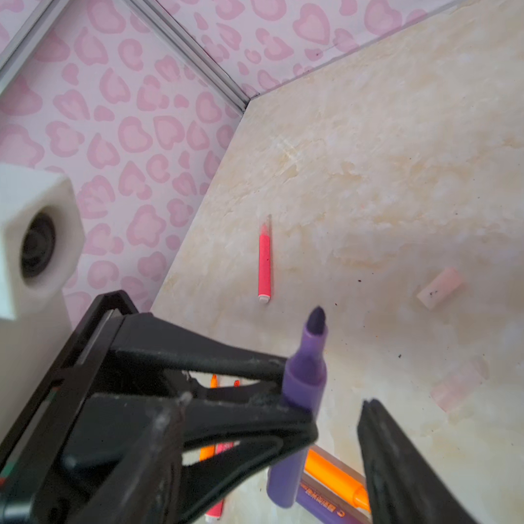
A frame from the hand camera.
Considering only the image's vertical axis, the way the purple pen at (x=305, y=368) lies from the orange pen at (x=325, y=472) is up.
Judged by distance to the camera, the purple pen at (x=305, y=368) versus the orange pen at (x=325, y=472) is closer.
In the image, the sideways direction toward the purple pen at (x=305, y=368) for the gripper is right.
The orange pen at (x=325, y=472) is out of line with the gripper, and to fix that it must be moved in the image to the left.
